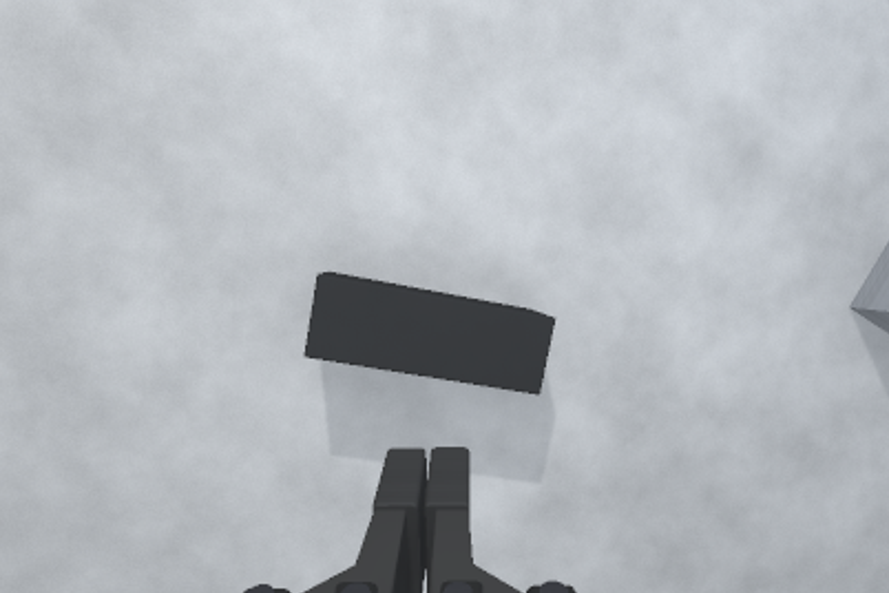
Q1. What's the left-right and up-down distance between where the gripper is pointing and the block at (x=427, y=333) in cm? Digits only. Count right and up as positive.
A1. [-0.8, 0.6]

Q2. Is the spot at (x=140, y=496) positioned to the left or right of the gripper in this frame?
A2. left

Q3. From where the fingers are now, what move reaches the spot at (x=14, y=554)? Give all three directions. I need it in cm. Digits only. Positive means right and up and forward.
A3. [-21.6, -10.9, 11.6]

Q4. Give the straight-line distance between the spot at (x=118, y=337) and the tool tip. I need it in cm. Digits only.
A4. 21.3

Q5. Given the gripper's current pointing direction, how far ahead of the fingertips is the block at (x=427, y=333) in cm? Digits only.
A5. 11.3

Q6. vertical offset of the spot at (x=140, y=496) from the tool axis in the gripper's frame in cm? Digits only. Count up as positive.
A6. -8.4

